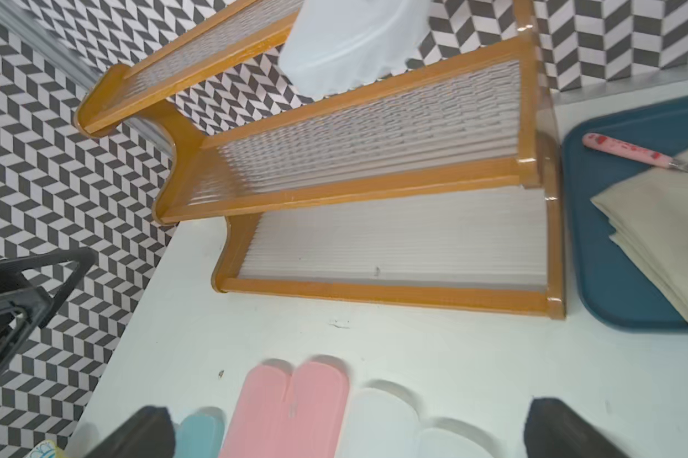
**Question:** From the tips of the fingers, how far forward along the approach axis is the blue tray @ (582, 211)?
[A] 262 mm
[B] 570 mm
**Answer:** A

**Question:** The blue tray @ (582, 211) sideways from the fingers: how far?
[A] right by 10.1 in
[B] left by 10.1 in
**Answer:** A

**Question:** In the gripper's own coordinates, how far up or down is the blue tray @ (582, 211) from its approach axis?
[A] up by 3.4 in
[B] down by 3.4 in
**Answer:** B

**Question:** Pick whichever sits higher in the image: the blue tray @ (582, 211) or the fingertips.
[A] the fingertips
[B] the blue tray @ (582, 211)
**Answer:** B

